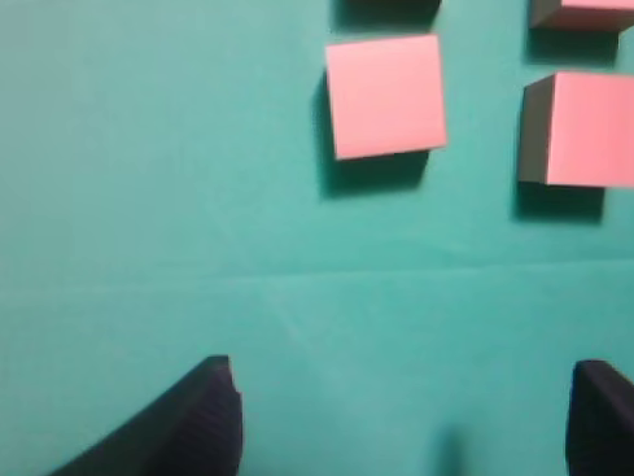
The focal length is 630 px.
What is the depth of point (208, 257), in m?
0.198
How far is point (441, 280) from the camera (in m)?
0.204
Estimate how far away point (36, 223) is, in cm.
19.2
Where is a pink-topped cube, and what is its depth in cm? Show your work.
Position in the image: (385, 81)
Edge pixels: (381, 39), (392, 154)
Size in the image = sqrt((392 - 381)^2 + (154 - 39)^2) = 116 px
Physical size: about 3.0 cm
Depth = focal length * physical size / size in the image = 630 * 3.0 / 116 = 16.3 cm
